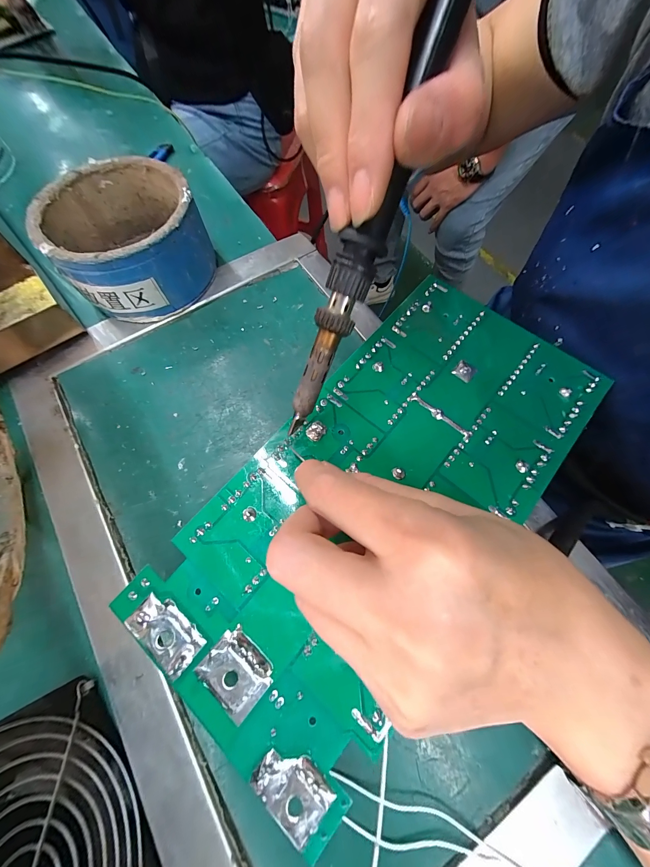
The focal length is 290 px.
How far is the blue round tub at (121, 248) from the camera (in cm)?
25.6
